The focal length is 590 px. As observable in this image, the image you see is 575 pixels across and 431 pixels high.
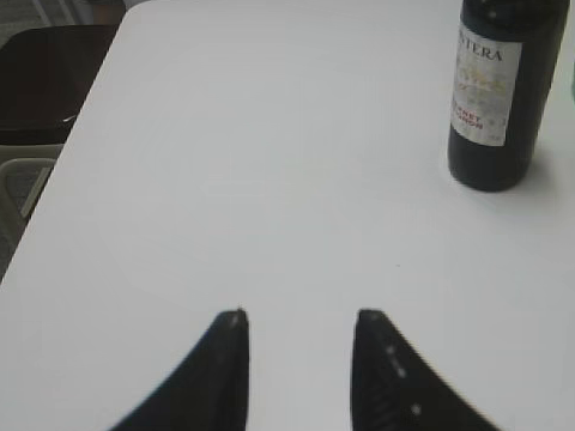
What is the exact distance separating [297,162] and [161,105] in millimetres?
163

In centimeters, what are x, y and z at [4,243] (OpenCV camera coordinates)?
(-66.9, 6.6, 140.7)

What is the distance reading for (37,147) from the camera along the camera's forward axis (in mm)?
952

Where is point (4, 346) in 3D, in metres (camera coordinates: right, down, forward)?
(-0.198, 0.091, 0.418)

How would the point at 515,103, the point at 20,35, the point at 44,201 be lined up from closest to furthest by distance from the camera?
the point at 515,103 → the point at 44,201 → the point at 20,35

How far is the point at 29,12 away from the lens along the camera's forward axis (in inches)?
82.84

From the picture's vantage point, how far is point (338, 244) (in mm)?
442

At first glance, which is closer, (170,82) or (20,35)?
(170,82)

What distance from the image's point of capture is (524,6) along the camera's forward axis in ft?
1.133

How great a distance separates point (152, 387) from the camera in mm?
386

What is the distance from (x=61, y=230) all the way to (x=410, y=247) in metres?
0.279

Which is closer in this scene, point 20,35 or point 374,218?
point 374,218

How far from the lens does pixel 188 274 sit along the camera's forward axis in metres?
0.440

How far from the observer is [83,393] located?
38.8cm

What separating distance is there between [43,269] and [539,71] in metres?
0.383

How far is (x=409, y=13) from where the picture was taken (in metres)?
0.630

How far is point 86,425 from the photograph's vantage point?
0.374 metres

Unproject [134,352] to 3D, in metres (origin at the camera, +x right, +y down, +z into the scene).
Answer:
(-0.103, 0.093, 0.403)

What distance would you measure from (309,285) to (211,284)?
0.072 metres

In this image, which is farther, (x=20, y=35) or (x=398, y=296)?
(x=20, y=35)

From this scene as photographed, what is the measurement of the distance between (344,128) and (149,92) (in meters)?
0.207

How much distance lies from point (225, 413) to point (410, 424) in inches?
1.09

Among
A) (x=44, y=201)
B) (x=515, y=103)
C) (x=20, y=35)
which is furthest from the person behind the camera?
(x=20, y=35)
